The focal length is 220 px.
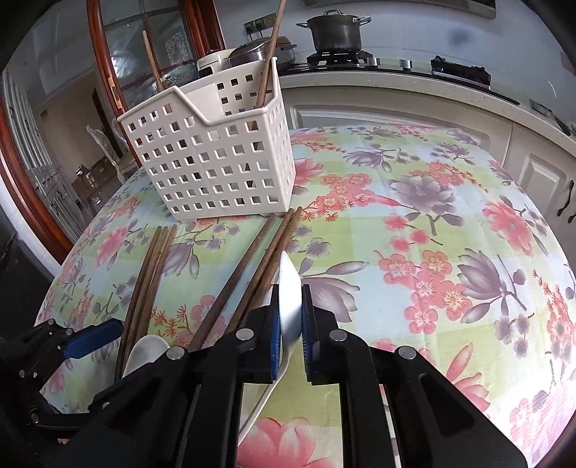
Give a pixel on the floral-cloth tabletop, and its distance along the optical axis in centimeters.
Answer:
(414,223), 18.4 centimeters

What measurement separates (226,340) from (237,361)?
0.012 meters

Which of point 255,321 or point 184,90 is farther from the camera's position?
point 184,90

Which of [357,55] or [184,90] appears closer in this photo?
[184,90]

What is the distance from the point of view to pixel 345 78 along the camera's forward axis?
0.464 metres

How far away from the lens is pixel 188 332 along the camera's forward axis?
0.149m

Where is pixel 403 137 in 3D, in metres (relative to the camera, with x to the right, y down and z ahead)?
(0.197, -0.174, 0.319)

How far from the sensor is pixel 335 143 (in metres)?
0.329

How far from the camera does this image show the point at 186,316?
159 mm

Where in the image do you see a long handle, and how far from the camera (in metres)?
(290, 288), 0.111 metres

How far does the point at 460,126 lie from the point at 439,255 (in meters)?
0.484

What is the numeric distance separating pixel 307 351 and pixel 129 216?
1.220 feet

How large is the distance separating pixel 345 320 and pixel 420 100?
56.0 cm

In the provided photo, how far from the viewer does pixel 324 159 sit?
11.58 inches

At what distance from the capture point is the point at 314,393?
4.24 inches

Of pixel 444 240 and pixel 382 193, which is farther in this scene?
pixel 382 193

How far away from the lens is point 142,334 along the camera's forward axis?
0.486 ft

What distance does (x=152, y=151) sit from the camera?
0.175m

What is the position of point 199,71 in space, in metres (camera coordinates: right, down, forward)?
(-0.515, -0.958, 0.931)
